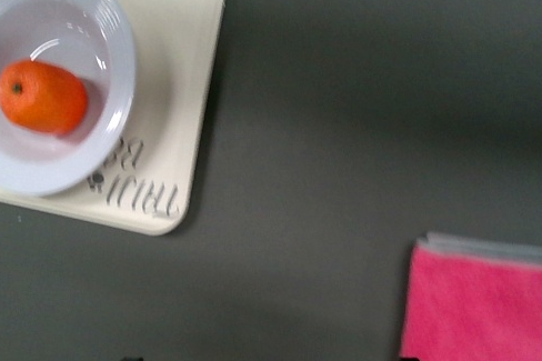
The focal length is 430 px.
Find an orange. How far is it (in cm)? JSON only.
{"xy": [41, 97], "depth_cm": 38.2}
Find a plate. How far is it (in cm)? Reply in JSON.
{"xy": [72, 19], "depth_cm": 41.8}
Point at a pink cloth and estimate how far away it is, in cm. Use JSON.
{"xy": [483, 324], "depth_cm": 32.9}
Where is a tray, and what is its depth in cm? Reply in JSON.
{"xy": [176, 63], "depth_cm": 40.7}
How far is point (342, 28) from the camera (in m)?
0.37
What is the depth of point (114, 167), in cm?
42.2
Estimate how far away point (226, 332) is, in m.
0.40
